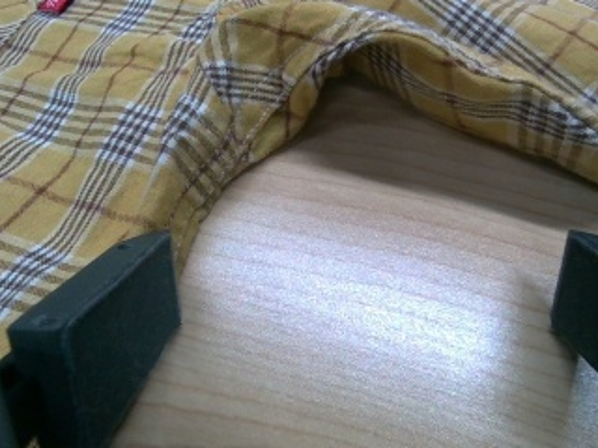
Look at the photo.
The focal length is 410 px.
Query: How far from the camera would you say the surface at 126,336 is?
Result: Approximately 0.071 m
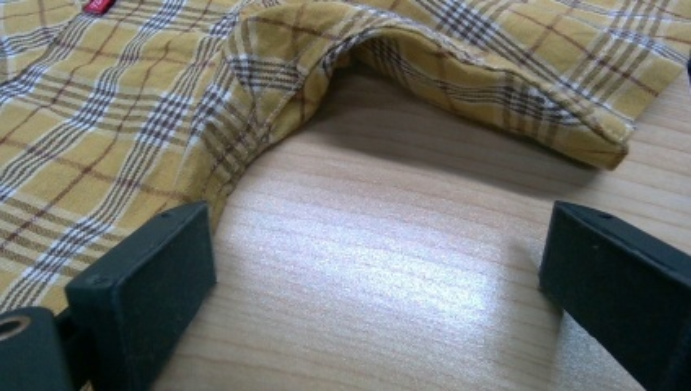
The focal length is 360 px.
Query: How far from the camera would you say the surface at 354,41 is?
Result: Approximately 0.099 m
